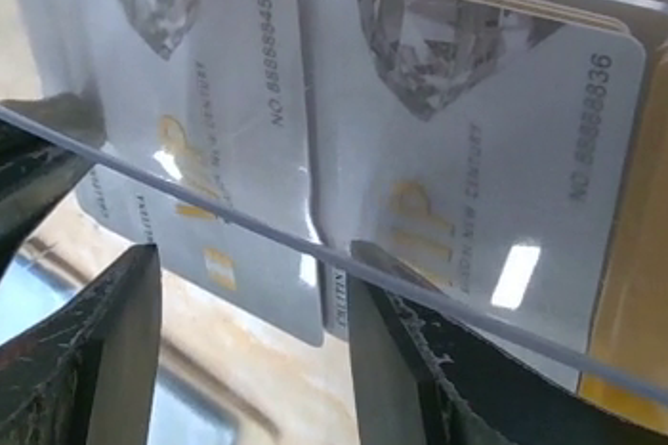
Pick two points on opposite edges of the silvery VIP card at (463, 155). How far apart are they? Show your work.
Actual span ≈ 5.0 cm
Opposite edges: (312, 116), (616, 195)
Apparent span = √((616 − 312)² + (195 − 116)²) = 314 px
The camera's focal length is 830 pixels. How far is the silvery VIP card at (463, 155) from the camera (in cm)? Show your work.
Depth = focal length × actual span / apparent span = 830 × 5.0 / 314 = 13.2 cm
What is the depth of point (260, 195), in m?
0.158
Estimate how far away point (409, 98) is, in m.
0.128
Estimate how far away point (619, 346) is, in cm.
12.6
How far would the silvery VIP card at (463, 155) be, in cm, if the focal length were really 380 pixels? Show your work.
Depth = focal length × actual span / apparent span = 380 × 5.0 / 314 = 6.1 cm
